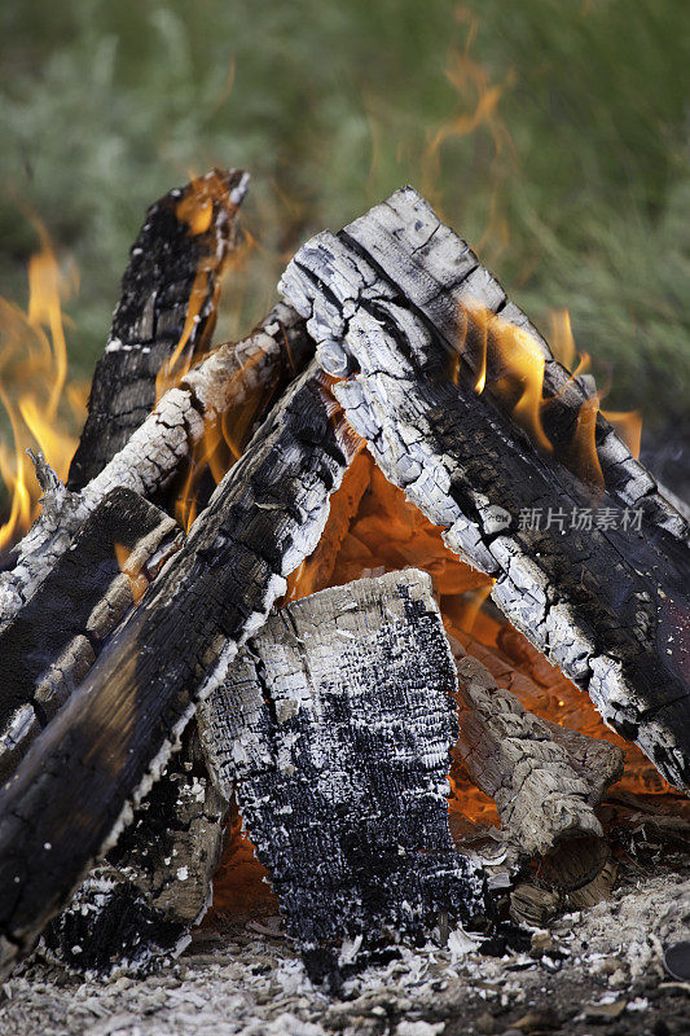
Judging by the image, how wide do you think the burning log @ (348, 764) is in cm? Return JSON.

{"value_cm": 13}

